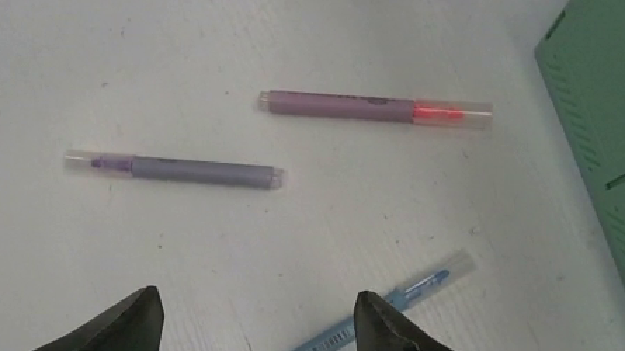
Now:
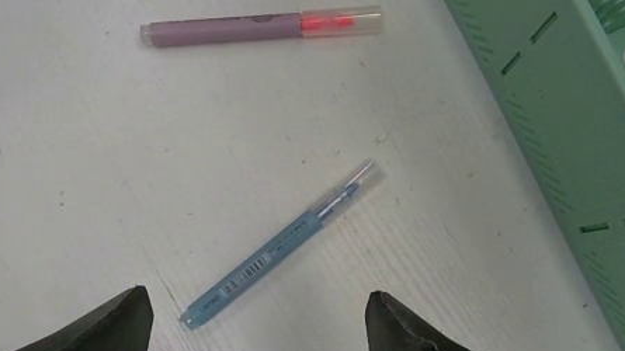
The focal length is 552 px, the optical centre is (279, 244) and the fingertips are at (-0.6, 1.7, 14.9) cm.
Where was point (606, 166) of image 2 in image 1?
out of view
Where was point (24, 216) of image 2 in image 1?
[123, 252]
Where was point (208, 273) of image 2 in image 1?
[291, 335]
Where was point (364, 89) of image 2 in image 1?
[465, 180]
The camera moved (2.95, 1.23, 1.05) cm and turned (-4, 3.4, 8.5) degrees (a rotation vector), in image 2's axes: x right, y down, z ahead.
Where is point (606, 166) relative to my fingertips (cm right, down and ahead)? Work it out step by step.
Match in image 1: out of view, so can't triangulate
Depth by eye ≈ 20.5 cm
Right of the camera ≈ 12.3 cm
Down from the camera ≈ -2.9 cm
From the fingertips = (right, down, depth) − fingertips = (12.3, -2.9, 20.5) − (-0.6, 1.7, 14.9) = (12.9, -4.6, 5.6) cm
Between the fingers? no
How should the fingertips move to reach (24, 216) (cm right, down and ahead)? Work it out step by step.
Match in image 1: (123, 252)
Lens distortion: small
Corrected for the turn = (123, 252) rotated by (4, -3.4, -8.5) degrees = (87, 239)
Shift in x = 87 − 24 = 63 px
Pixels from centre = 87 − 279 = -192 px
Depth = (focal length × move right − pixels from centre × move ahead) / shift = (552 × 2.95 − (-192) × 1.05) / 63 = (1628.4 − (-201.6)) / 63 = 1830 / 63 = 29.0 cm
Right of the camera = (x − centre x) × depth / focal length = (24 − 279) × 29.0 / 552 = -13.4 cm
Down from the camera = (y − centre y) × depth / focal length = (216 − 244) × 29.0 / 552 = -1.5 cm
From the fingertips = (right, down, depth) − fingertips = (-13.4, -1.5, 29.0) − (-0.6, 1.7, 14.9) = (-12.8, -3.2, 14.1) cm
Between the fingers? no
